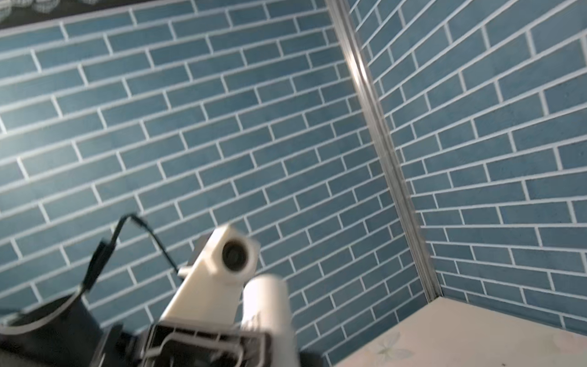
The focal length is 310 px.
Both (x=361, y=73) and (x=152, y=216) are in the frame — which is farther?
(x=361, y=73)

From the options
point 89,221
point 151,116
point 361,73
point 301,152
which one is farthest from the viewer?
point 361,73

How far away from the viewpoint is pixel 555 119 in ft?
1.48

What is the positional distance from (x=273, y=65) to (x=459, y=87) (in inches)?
16.11

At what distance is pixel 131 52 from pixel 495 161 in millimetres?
737

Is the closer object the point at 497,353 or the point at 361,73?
the point at 497,353

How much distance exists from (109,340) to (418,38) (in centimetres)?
68.9

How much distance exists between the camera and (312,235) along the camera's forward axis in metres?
0.74

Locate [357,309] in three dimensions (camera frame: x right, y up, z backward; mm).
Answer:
(165, -303, -744)

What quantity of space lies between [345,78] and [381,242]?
40.4 cm

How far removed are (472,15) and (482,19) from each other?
0.02 metres

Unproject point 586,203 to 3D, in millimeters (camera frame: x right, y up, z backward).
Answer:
(434, -28, -436)

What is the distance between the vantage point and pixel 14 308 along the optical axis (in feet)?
1.86

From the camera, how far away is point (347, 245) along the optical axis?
76.1 cm

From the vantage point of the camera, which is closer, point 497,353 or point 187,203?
point 497,353

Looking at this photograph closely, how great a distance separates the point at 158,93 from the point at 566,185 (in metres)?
0.75

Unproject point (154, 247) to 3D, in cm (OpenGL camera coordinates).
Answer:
(-28.7, -12.9, -64.2)

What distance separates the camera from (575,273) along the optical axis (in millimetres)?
470

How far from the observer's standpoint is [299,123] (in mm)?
770

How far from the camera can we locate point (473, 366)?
0.48 metres

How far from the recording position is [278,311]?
138mm

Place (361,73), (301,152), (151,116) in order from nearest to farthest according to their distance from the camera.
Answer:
1. (151,116)
2. (301,152)
3. (361,73)

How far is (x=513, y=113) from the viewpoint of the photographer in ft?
1.66
